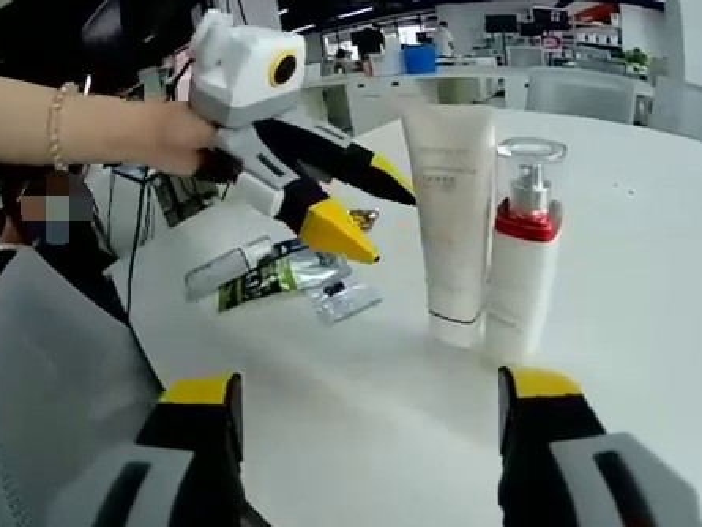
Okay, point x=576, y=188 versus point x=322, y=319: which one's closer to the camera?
point x=322, y=319
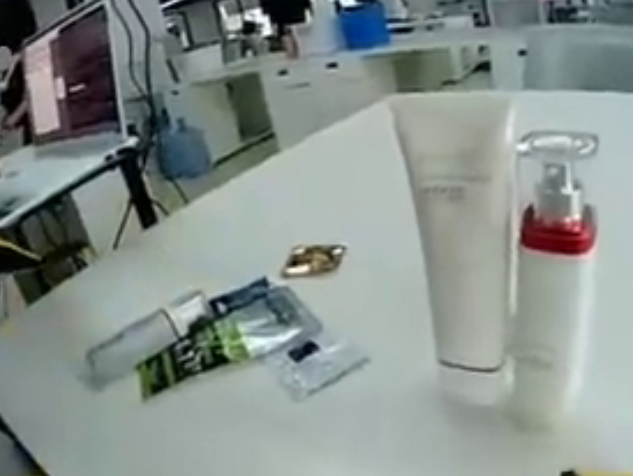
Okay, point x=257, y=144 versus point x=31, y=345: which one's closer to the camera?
point x=31, y=345
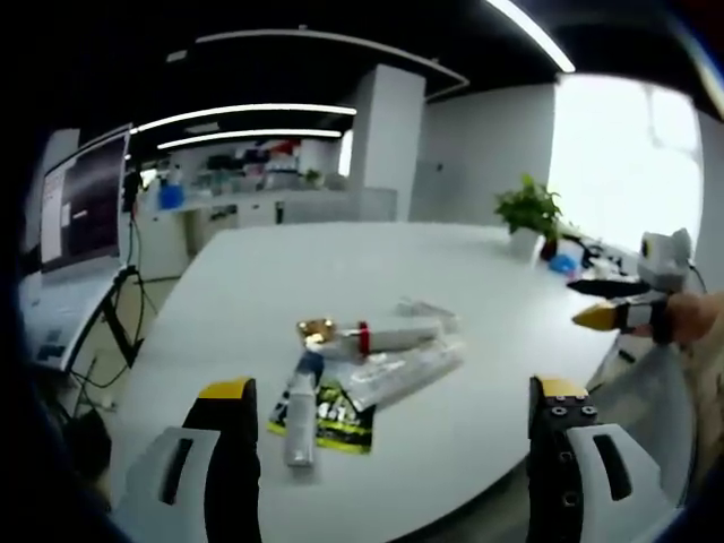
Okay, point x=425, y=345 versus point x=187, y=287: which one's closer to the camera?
point x=425, y=345
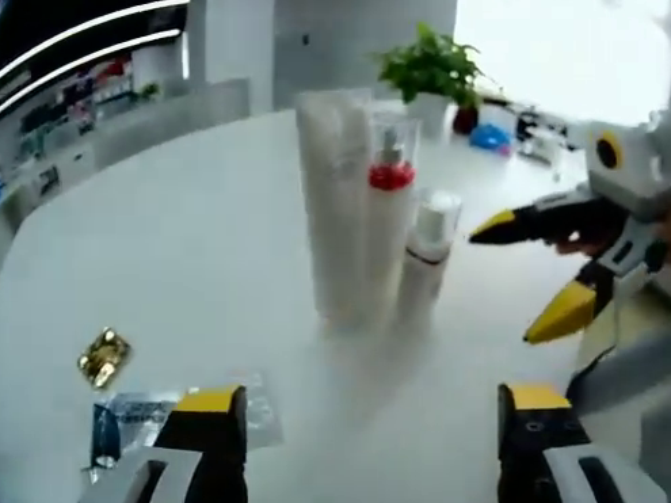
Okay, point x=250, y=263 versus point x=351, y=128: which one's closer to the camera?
point x=351, y=128
